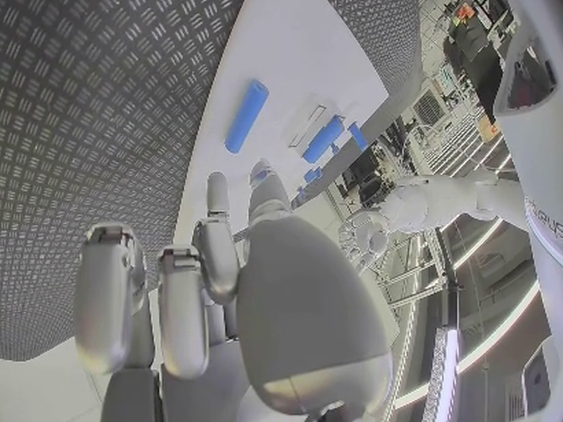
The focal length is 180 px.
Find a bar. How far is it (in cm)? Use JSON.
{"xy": [246, 116], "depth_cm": 12.3}
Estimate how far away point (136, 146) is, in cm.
10.5
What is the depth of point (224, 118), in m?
0.14
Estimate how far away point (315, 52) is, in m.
0.12
